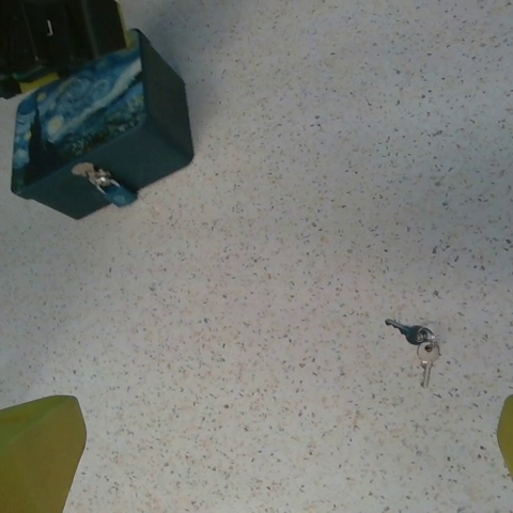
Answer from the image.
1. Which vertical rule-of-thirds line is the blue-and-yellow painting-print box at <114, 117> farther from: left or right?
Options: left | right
right
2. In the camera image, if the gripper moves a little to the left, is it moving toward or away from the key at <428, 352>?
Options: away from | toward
away from
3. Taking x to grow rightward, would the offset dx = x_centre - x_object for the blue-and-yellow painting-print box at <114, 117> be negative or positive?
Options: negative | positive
positive
